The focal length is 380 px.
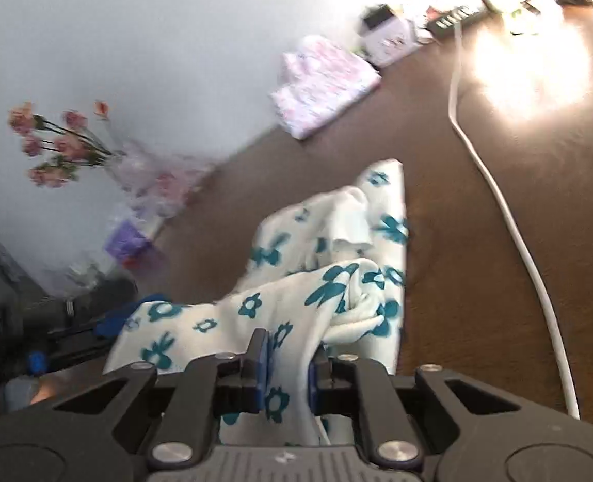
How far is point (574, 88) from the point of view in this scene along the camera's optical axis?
21.6 cm

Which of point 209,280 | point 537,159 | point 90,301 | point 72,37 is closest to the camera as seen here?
point 537,159

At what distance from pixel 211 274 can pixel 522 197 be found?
0.33 metres

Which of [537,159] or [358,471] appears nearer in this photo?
[358,471]

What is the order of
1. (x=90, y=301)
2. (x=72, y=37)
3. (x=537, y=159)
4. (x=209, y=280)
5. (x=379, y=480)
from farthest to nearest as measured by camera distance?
(x=72, y=37) > (x=209, y=280) > (x=90, y=301) > (x=537, y=159) > (x=379, y=480)

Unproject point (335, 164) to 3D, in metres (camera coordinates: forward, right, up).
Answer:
(0.418, 0.043, 0.084)

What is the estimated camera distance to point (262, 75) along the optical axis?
32.46 inches

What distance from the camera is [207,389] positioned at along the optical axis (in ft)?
0.26

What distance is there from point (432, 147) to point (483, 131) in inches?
1.89

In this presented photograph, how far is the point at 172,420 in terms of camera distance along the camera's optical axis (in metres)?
0.07

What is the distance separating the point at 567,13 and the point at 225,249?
20.10 inches

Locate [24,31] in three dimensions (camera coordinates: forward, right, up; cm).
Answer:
(87.9, -87.6, 68.7)

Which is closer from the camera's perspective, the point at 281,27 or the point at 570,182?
the point at 570,182

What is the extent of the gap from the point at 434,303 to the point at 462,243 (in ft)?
0.13

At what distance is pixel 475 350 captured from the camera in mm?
147

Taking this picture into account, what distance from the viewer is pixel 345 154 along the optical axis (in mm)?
424

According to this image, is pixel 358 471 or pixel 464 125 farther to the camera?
pixel 464 125

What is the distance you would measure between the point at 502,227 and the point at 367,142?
245 millimetres

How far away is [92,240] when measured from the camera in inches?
66.06

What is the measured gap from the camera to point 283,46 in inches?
29.93

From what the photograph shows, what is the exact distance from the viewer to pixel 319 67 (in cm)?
64.5

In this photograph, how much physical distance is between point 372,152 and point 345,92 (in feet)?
0.78

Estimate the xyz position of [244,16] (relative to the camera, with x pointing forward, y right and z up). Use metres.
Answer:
(0.733, -0.111, 0.489)
